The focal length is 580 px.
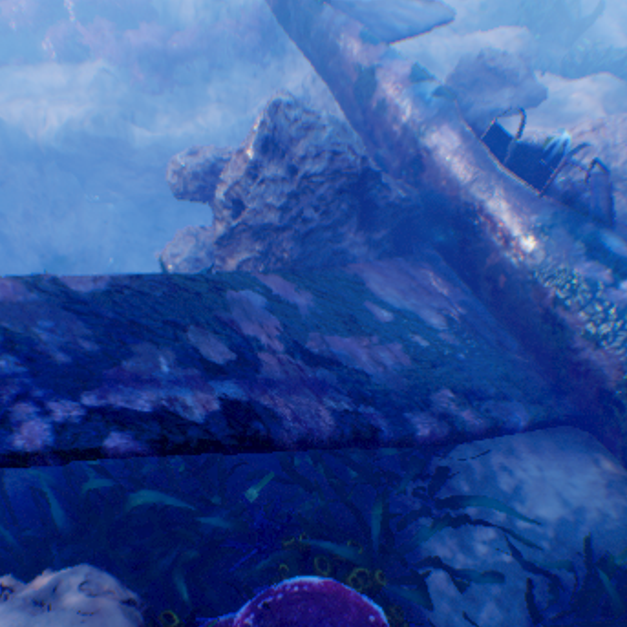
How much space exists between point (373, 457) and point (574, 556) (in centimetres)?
189

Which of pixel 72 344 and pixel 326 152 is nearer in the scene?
pixel 72 344

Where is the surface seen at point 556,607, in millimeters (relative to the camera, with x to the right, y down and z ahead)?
(1980, 2404, 4545)

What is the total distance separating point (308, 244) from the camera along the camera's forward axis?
22.6 feet

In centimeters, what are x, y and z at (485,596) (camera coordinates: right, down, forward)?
(140, 231, 451)

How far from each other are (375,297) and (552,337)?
183 centimetres

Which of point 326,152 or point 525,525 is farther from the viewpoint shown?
point 326,152

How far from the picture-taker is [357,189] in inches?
287

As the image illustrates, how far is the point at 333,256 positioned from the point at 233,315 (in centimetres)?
232

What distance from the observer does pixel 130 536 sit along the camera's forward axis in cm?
457

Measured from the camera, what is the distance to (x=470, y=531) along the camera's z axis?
4.93 meters

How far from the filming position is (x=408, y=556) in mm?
4687

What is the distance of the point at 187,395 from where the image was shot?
145 inches

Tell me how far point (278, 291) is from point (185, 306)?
1182 mm

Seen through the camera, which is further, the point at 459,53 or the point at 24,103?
the point at 24,103

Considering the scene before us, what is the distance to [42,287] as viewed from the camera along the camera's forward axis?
4105 millimetres

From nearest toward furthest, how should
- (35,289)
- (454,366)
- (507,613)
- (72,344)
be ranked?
(72,344), (35,289), (507,613), (454,366)

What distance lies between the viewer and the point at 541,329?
6235 mm

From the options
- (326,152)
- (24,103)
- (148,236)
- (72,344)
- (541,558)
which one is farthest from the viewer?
(148,236)

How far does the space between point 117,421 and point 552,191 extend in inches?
206

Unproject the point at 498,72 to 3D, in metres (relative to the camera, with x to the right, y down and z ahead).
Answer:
(3.08, -3.94, 11.04)

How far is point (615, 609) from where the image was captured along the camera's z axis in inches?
157

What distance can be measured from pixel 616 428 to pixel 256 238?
4227 mm
